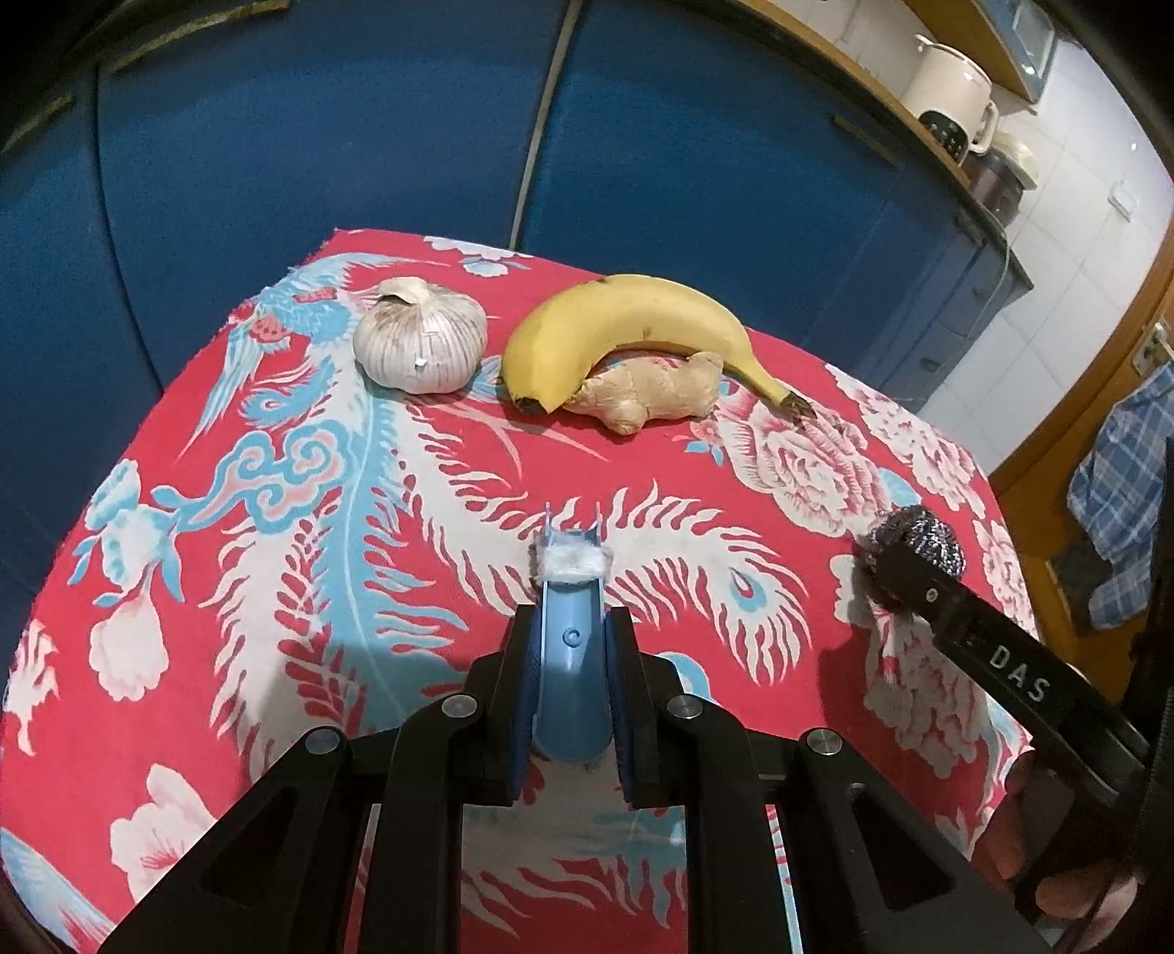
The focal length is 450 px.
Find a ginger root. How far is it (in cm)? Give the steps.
Location: (633, 392)
Opposite edges: (636, 357), (652, 418)
Size in the image = √((652 − 636)² + (418 − 357)²) = 63 px
Real size ≈ 2.6 cm
Distance from the camera = focal length × real size ÷ size in the image = 450 × 2.6 ÷ 63 = 18.6 cm
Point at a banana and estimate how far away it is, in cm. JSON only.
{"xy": [585, 323], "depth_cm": 17.7}
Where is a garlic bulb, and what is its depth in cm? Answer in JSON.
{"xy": [422, 339], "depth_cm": 14.9}
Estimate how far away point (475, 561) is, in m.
0.14
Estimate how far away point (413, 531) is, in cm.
13.9
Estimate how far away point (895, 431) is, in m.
0.27
